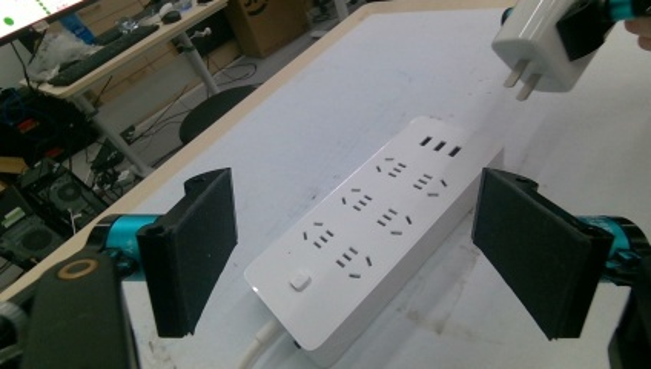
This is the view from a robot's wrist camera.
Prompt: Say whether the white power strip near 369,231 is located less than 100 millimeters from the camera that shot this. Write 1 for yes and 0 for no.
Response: 0

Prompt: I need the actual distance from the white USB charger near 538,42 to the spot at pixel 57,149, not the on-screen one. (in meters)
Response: 2.688 meters

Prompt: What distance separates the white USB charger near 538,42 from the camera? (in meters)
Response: 0.158 meters

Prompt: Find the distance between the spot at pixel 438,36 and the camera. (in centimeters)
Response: 49.3 centimeters

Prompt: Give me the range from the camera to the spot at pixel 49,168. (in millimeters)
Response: 1338 millimeters

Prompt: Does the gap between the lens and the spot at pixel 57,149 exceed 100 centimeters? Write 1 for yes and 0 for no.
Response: 1

